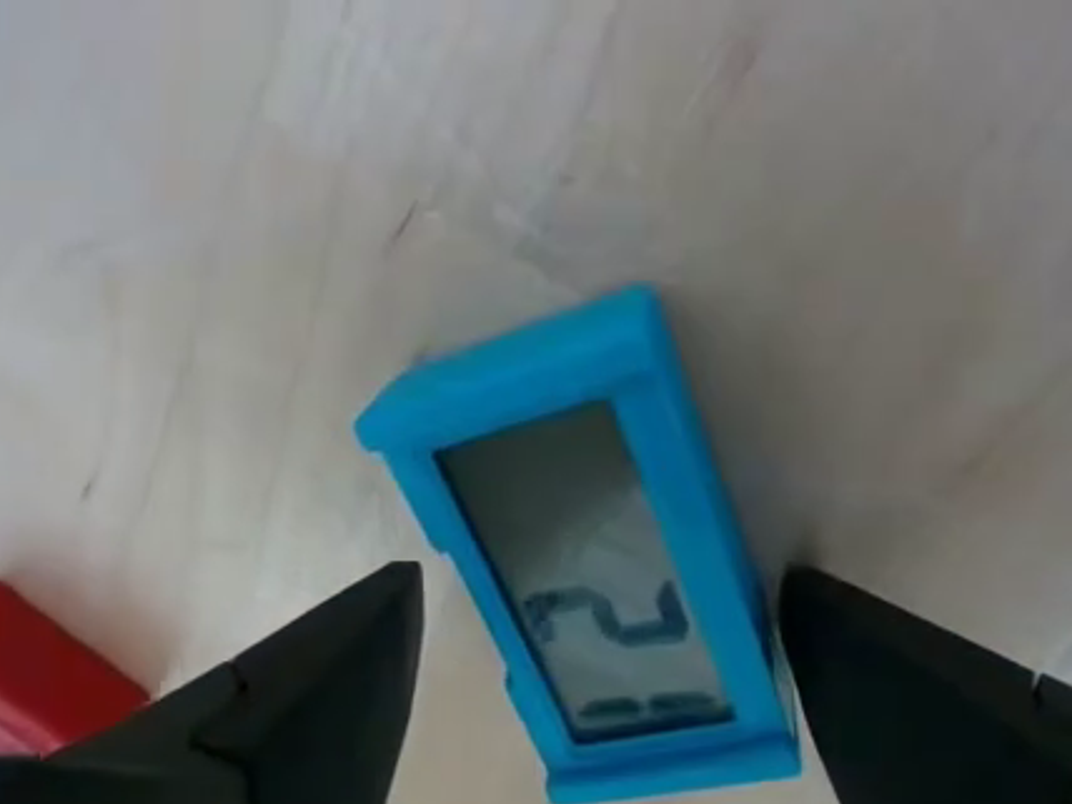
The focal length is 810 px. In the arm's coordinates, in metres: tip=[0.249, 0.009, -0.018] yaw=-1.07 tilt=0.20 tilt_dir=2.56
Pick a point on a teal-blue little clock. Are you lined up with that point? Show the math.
Teal-blue little clock: at (582, 589)
Spot straight below the gripper: (603, 600)
Gap right in the picture ≈ -0.001 m
Gap up in the picture ≈ 0.010 m
Picture right, in the arm's axes = (cos(yaw), sin(yaw)) = (cos(-1.07), sin(-1.07)) = (0.480, -0.877)
Picture up, in the arm's axes = (-sin(yaw), cos(yaw)) = (0.877, 0.480)
Move = gap right × picture right + gap up × picture up = -0.001 × (0.480, -0.877) + 0.010 × (0.877, 0.480) = (0.008, 0.006) m
Goal = tip + move = (0.249, 0.009) + (0.008, 0.006) = (0.257, 0.015) m
Length of the move = √(0.008² + 0.006²) = 0.010 m
Lined up (within 0.02 m)? 0.010 < 0.02, so yes
